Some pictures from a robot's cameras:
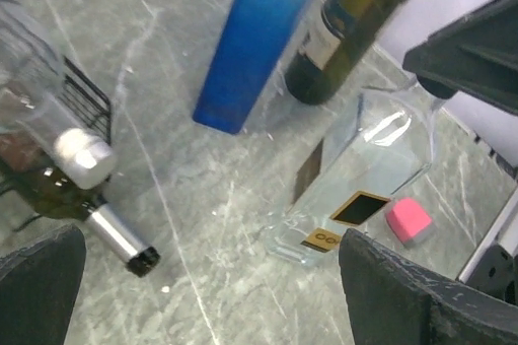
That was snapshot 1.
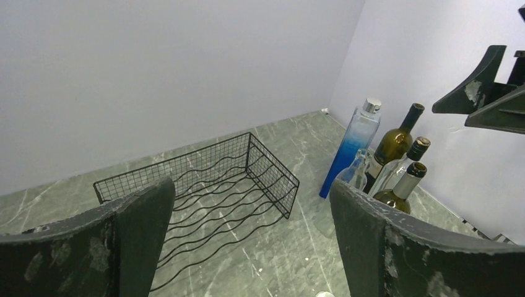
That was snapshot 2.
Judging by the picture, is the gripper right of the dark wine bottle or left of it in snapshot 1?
right
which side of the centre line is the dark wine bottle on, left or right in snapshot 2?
right
